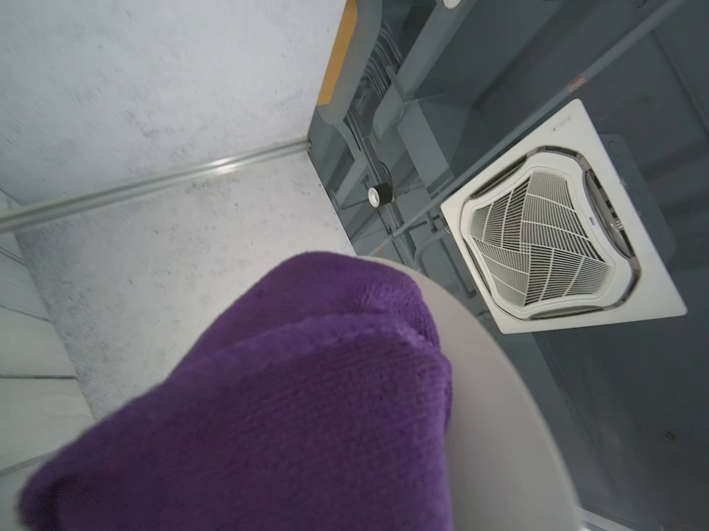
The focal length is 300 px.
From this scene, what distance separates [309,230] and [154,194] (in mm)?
389

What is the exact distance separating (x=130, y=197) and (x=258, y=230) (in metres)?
0.299

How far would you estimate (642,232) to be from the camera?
1.128 m

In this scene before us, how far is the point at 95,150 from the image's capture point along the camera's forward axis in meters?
0.573

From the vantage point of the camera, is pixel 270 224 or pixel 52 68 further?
pixel 270 224

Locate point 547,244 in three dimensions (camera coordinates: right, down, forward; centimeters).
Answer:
(90.9, -9.0, 144.4)

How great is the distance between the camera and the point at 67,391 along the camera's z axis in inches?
23.13

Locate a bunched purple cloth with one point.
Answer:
[280, 390]

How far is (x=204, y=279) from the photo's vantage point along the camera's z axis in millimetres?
718

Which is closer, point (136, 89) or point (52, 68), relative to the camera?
point (52, 68)

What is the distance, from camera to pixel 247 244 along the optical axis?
30.24 inches

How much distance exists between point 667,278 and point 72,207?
183.6 cm

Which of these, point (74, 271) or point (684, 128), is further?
point (684, 128)

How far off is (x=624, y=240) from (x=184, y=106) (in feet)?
4.991

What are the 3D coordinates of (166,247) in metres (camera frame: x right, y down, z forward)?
(-0.457, -0.039, 0.705)

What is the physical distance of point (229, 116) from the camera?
66.3 cm

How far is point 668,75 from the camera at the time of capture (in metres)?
1.324

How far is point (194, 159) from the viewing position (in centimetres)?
72.4
